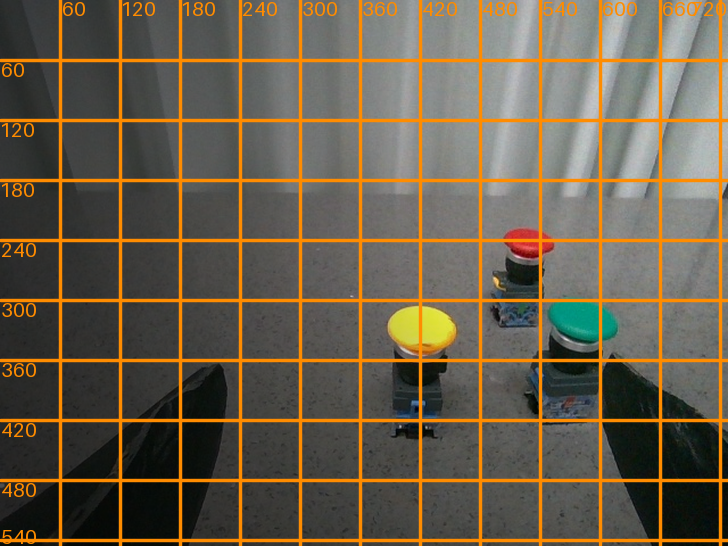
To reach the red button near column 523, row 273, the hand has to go right.
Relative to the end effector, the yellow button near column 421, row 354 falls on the right.
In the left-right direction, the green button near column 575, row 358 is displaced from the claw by 11.3 centimetres to the right.
